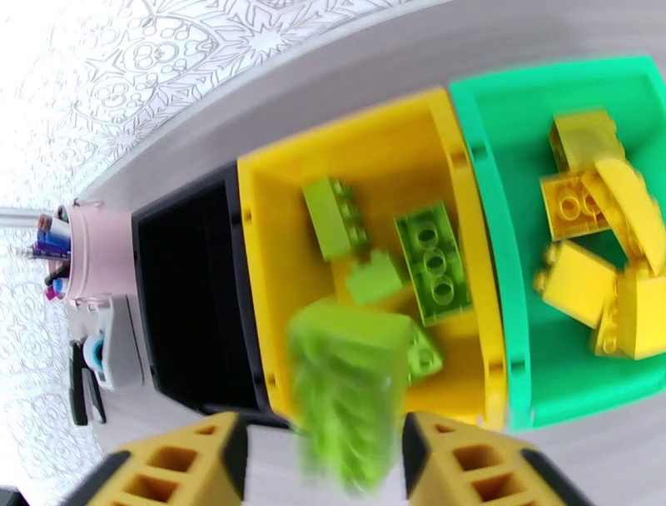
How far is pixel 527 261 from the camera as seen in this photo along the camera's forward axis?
186 mm

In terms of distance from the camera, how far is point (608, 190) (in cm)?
13.6

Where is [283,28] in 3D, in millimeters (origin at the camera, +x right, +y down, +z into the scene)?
(-43, -204, 262)

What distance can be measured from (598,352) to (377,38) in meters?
0.269

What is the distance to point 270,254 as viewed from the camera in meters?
0.189

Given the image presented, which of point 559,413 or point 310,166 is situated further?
point 310,166

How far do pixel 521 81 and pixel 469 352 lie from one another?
153 mm

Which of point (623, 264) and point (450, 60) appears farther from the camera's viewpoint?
point (450, 60)

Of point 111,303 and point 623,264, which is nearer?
point 623,264

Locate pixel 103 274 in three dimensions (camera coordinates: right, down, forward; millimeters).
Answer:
(-208, 16, 269)

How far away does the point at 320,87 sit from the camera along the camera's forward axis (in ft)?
0.841

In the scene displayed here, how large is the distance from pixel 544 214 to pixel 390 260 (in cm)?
10.1

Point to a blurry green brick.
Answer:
(350,391)

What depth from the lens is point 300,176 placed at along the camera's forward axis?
20.6 centimetres

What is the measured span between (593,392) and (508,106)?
151mm

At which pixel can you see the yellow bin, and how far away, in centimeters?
(471, 250), 13.3 centimeters

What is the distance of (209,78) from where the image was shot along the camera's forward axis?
313 mm

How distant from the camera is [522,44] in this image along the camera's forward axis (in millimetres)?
182

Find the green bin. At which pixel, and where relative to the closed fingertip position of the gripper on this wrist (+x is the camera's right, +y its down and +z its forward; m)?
(508,166), offset (0.107, -0.104, 0.101)

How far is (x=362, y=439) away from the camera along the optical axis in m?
0.092
